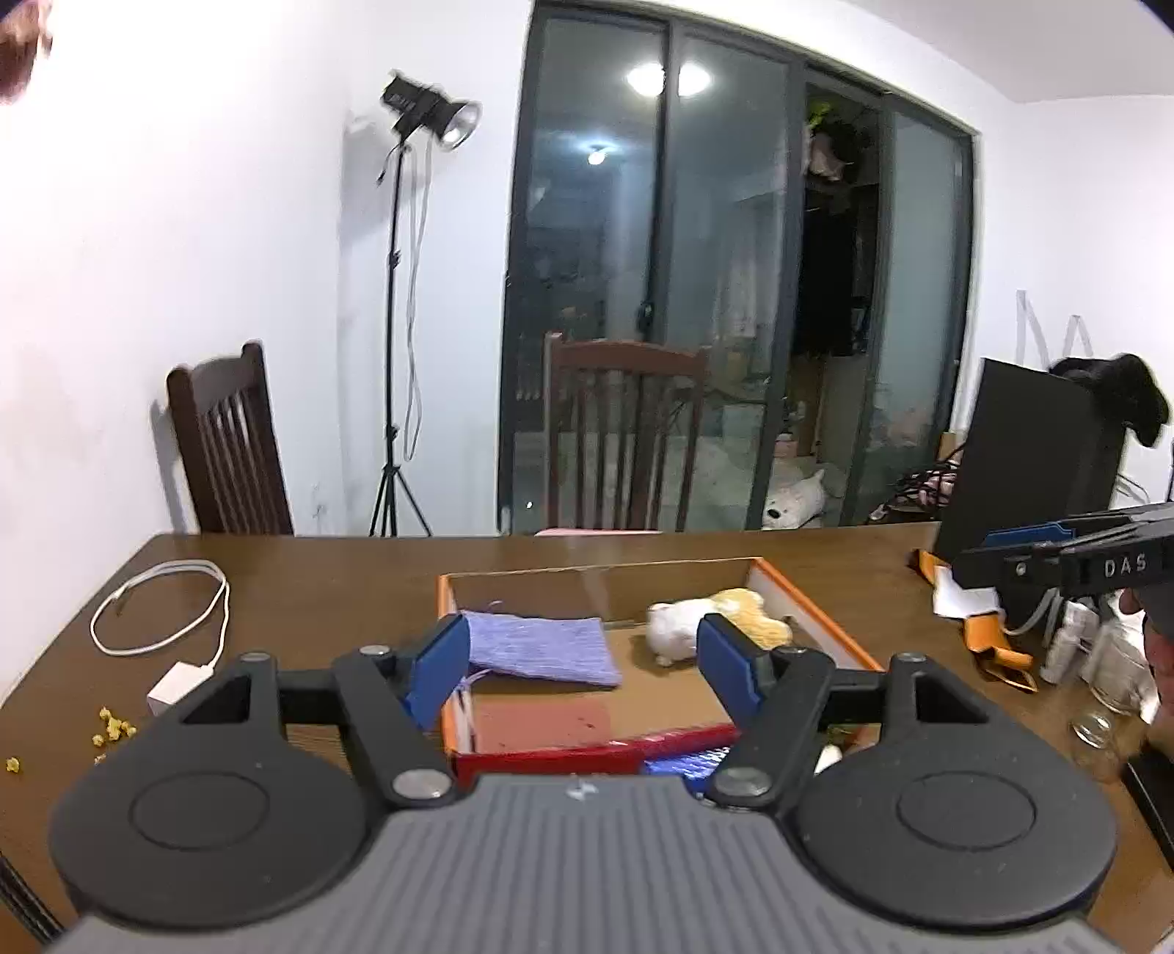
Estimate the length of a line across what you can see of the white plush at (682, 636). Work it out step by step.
True size ~ 5.3 cm
Edge pixels: (679, 602), (685, 659)
Size in the image = sqrt((685 - 679)**2 + (659 - 602)**2) = 57 px
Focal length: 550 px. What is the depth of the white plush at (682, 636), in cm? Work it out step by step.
Depth = focal length * true size / size in the image = 550 * 5.3 / 57 = 51.1 cm
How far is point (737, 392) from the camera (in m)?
2.278
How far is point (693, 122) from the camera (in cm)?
180.6
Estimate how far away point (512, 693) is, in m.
0.435
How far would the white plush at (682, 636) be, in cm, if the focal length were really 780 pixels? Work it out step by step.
Depth = focal length * true size / size in the image = 780 * 5.3 / 57 = 72.5 cm
